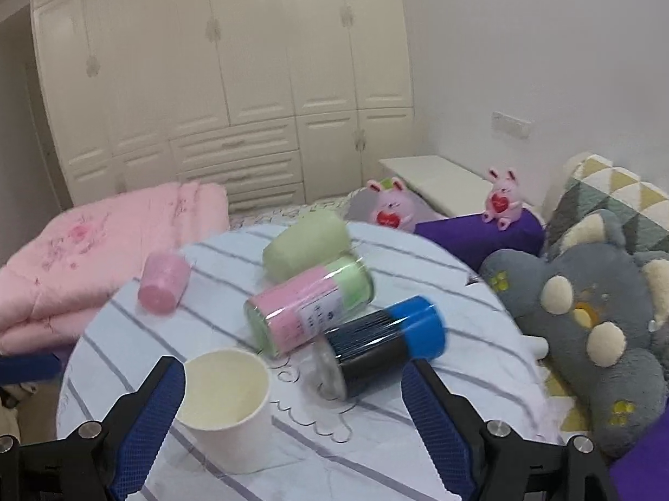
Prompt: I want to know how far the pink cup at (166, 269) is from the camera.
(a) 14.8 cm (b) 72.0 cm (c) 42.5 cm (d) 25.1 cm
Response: (c) 42.5 cm

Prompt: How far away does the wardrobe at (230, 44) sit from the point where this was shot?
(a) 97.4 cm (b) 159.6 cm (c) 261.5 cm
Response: (b) 159.6 cm

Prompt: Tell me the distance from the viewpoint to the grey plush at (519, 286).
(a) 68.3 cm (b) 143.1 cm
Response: (a) 68.3 cm

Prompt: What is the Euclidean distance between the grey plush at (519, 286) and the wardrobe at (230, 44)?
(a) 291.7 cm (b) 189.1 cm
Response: (b) 189.1 cm

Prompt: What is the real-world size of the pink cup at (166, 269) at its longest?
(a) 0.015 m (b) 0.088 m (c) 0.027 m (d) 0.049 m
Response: (b) 0.088 m

